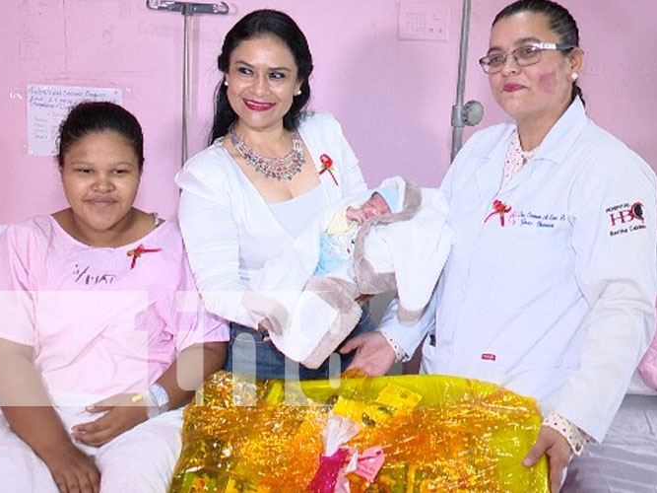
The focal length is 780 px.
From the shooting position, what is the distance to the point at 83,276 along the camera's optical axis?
1.83 m

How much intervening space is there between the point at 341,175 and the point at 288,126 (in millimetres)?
199

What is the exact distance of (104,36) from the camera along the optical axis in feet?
10.00

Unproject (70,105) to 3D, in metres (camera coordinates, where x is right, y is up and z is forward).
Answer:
(-1.01, 0.56, 3.07)

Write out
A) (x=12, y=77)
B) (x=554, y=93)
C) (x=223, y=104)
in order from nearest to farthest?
(x=554, y=93), (x=223, y=104), (x=12, y=77)

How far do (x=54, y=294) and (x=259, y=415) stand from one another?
1.90ft

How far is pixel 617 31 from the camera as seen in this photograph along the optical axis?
3228 mm

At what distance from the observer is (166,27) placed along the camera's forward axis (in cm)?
307

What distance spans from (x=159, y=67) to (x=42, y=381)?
5.38ft

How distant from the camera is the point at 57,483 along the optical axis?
1589mm

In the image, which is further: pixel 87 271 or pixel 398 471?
pixel 87 271

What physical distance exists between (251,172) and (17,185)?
1.53m

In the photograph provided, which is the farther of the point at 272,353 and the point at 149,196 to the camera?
the point at 149,196

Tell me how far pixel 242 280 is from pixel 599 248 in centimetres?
86

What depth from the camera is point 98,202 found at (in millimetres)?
1868

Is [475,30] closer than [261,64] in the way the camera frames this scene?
No

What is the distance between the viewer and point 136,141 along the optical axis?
76.2 inches

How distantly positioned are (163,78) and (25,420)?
176 centimetres

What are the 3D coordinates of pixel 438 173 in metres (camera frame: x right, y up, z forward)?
(0.47, 0.31, 3.34)

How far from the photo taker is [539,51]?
1.78m

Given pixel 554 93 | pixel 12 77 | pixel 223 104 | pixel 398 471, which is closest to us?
pixel 398 471

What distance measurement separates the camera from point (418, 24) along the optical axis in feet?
10.5

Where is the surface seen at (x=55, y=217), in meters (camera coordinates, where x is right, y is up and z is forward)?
(-0.68, 0.07, 1.95)
